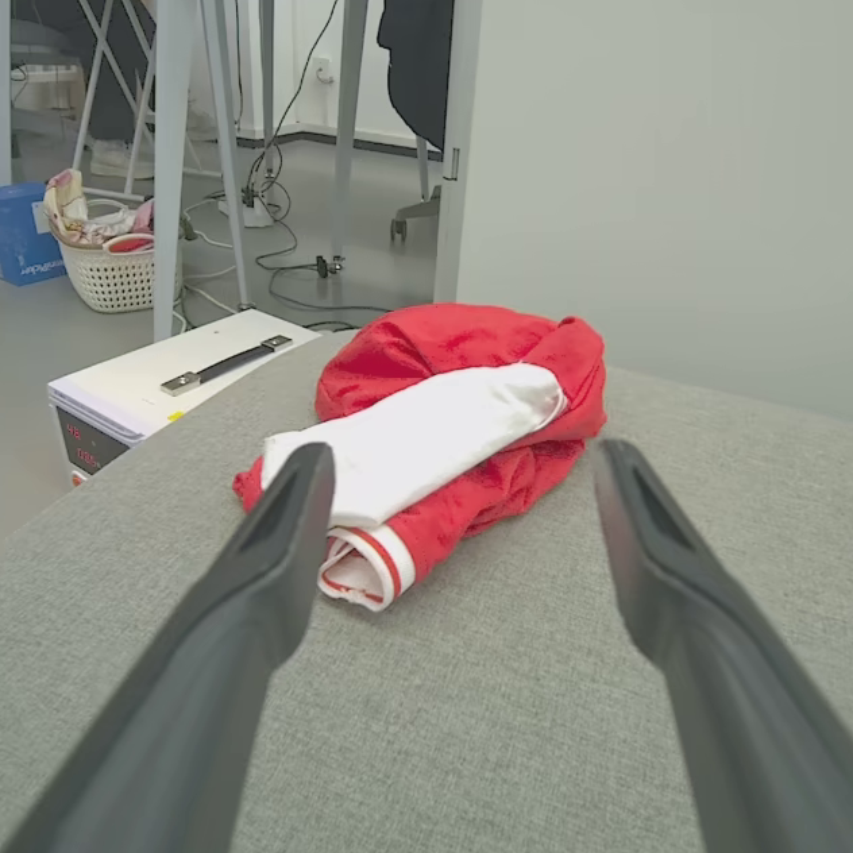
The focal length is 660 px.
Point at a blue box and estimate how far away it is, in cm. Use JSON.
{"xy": [26, 259], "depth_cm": 143.6}
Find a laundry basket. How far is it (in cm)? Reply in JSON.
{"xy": [109, 276], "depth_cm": 132.5}
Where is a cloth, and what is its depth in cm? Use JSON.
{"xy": [452, 428], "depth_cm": 28.2}
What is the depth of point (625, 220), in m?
0.67
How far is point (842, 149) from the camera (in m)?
0.56
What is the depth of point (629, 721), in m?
0.23
